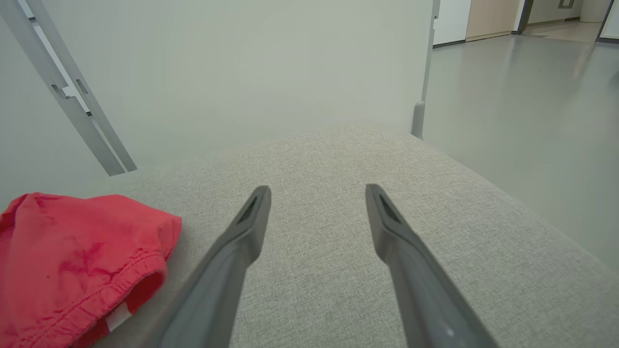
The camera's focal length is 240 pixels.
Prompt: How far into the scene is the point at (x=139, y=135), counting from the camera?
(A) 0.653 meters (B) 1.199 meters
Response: (A)

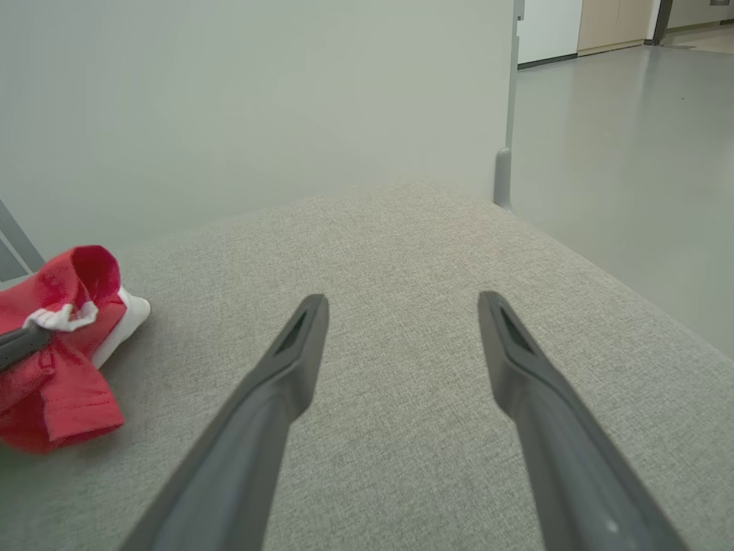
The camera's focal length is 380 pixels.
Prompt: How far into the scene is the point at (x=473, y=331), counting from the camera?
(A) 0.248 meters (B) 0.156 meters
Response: (A)

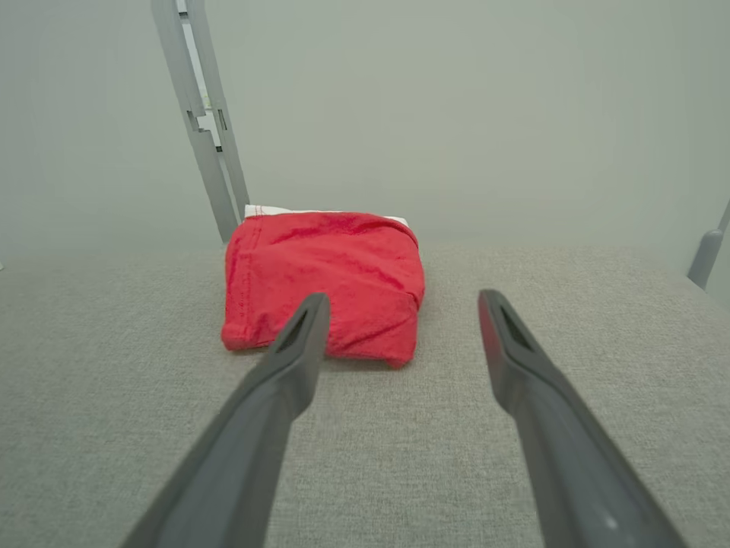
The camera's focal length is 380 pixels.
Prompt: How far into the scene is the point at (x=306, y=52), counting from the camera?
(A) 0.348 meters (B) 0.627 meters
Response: (B)

